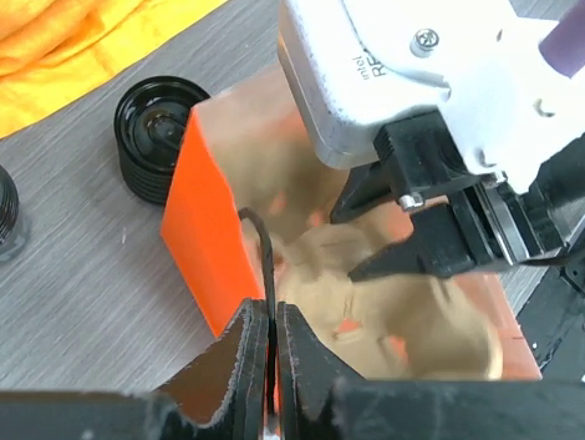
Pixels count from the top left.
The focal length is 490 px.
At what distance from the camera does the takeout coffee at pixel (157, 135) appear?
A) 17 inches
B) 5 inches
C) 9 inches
A
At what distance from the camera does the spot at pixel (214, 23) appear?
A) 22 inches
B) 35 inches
A
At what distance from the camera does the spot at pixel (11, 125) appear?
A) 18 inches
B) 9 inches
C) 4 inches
A
